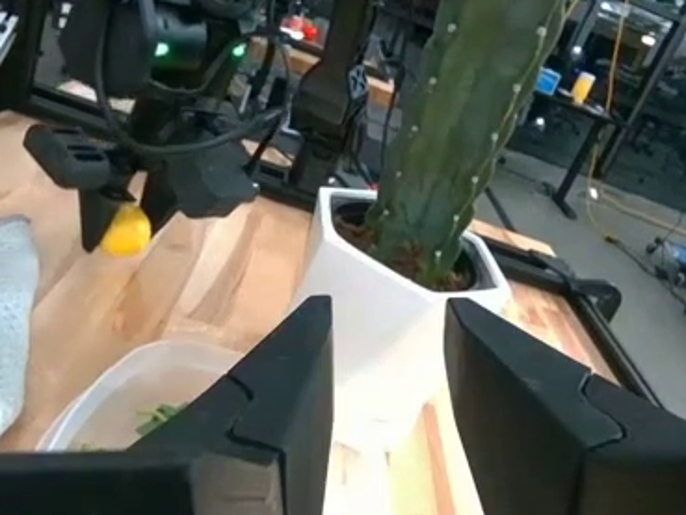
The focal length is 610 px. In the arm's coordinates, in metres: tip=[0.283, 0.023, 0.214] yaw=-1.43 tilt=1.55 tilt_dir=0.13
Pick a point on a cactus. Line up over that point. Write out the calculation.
Cactus: at (501, 17)
Where the gripper would land: below the image
Gap right in the image ≈ 0.057 m
Gap up in the image ≈ 0.252 m
Image right, in the arm's axes = (cos(yaw), sin(yaw)) = (cos(-1.43), sin(-1.43)) = (0.140, -0.990)
Image up, in the arm's axes = (-sin(yaw), cos(yaw)) = (0.990, 0.140)
Move = gap right · image right + gap up · image up = 0.057 · (0.140, -0.990) + 0.252 · (0.990, 0.140) = (0.257, -0.021) m
Target = tip + move = (0.283, 0.023) + (0.257, -0.021) = (0.540, 0.002) m
Length of the move = √(0.257² + (-0.021)²) = 0.258 m
Already lined up (within 0.02 m)? 0.258 ≥ 0.02, so no
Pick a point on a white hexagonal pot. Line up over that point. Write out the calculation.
White hexagonal pot: at (389, 313)
Where the gripper would land: below the image
Gap right in the image ≈ 0.060 m
Gap up in the image ≈ 0.223 m
Image right, in the arm's axes = (cos(yaw), sin(yaw)) = (cos(-1.43), sin(-1.43)) = (0.140, -0.990)
Image up, in the arm's axes = (-sin(yaw), cos(yaw)) = (0.990, 0.140)
Move = gap right · image right + gap up · image up = 0.060 · (0.140, -0.990) + 0.223 · (0.990, 0.140) = (0.229, -0.028) m
Target = tip + move = (0.283, 0.023) + (0.229, -0.028) = (0.512, -0.005) m
Length of the move = √(0.229² + (-0.028)²) = 0.231 m
Already lined up (within 0.02 m)? 0.231 ≥ 0.02, so no
